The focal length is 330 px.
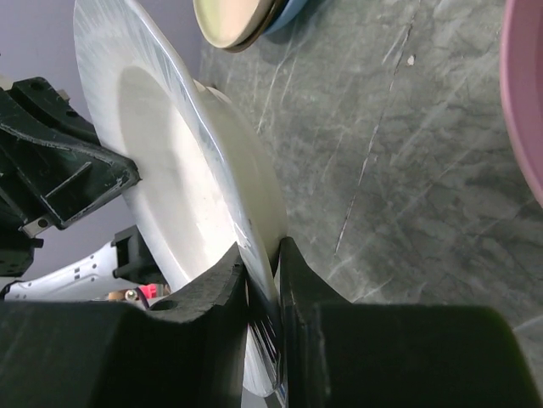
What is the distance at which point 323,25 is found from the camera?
0.859 feet

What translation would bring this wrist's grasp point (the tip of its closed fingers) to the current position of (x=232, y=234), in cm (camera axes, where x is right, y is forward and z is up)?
(-2.0, 3.2, 0.1)

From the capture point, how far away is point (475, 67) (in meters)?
0.155

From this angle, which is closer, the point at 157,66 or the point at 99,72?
the point at 157,66

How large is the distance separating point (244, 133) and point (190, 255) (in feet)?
0.342

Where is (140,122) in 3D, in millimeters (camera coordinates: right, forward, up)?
(-77, 186, 44)

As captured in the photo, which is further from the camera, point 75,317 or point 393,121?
point 393,121

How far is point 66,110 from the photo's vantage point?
0.770ft

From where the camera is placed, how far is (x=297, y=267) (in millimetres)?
104

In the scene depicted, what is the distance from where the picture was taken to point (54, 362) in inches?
1.19

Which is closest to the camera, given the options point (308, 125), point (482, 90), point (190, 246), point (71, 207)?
point (482, 90)

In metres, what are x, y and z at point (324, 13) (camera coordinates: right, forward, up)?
(0.036, 0.260, 0.148)

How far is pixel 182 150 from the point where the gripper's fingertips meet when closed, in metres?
0.081

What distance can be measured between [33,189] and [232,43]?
0.197 meters

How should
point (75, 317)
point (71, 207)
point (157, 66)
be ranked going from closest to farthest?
1. point (75, 317)
2. point (157, 66)
3. point (71, 207)

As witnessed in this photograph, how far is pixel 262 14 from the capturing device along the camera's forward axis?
26.1 cm

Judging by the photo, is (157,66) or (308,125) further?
(308,125)

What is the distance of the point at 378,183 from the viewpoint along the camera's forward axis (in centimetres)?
21.7

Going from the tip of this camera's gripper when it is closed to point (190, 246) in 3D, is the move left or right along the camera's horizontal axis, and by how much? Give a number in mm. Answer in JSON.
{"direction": "left", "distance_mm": 50}

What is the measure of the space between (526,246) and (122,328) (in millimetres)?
161

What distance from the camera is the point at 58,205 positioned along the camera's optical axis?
0.227 m

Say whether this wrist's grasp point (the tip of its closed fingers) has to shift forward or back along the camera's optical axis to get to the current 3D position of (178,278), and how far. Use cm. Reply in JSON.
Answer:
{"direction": "forward", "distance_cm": 6.4}

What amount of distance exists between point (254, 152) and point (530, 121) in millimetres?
99

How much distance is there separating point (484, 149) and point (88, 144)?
22.1 cm

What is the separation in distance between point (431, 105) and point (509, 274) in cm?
9.2

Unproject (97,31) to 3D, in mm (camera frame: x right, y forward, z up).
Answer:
(-76, 138, 71)

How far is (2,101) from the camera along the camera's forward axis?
0.708 feet
